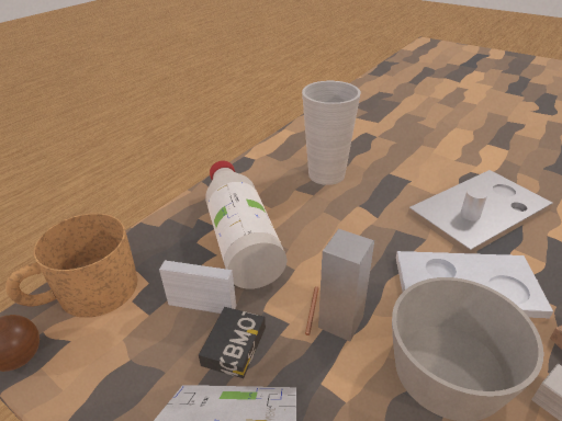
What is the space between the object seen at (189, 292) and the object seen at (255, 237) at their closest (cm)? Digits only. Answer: 1.2
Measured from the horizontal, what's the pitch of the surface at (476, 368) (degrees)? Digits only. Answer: 0
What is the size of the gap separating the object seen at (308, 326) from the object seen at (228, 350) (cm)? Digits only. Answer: 3.5
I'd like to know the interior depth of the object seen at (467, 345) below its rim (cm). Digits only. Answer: 4.8
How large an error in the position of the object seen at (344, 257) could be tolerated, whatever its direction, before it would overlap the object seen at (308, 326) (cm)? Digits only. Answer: 0.6
